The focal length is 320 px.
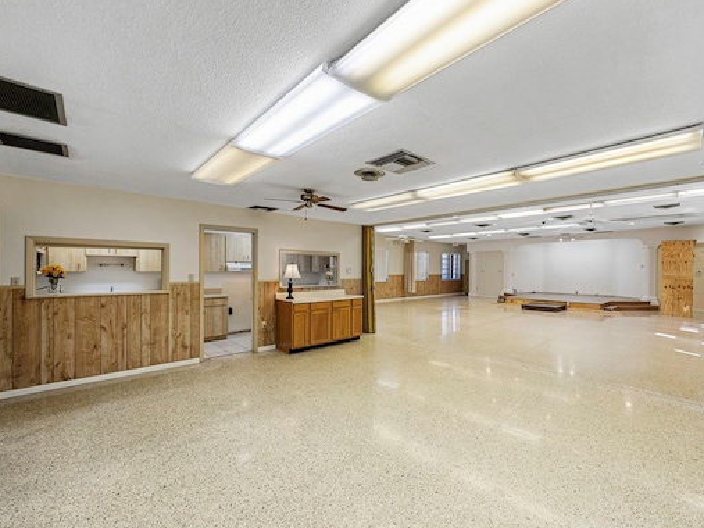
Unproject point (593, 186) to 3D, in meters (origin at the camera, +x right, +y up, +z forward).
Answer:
(3.00, 0.95, 3.69)

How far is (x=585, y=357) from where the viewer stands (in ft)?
14.9

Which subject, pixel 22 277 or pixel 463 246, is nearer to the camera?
pixel 22 277

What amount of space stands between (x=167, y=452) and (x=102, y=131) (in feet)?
8.11

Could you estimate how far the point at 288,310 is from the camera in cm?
550

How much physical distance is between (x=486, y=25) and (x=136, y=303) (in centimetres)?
511

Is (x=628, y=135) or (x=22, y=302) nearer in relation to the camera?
(x=628, y=135)

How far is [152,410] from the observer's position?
3.43 m

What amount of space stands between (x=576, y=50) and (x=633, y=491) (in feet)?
8.34

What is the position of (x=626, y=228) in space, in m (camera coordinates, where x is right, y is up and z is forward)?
(7.64, 0.97, 8.15)

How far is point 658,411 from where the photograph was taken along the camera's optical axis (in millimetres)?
2779

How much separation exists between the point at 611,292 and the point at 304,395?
41.5ft

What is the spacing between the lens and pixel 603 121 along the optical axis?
2051 millimetres

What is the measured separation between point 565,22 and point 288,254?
5408mm

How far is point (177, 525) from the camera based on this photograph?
186 cm

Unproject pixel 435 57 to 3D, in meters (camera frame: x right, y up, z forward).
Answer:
(0.37, 0.89, 1.37)

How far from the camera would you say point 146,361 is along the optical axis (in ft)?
15.6

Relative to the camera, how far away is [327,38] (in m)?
1.47

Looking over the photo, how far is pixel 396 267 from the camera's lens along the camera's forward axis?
12.3 meters

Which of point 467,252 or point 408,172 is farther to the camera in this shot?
point 467,252

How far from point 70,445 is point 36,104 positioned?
250 cm

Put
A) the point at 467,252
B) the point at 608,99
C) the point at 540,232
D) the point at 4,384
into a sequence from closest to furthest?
the point at 608,99 < the point at 4,384 < the point at 540,232 < the point at 467,252

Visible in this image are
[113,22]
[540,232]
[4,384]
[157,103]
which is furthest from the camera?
[540,232]
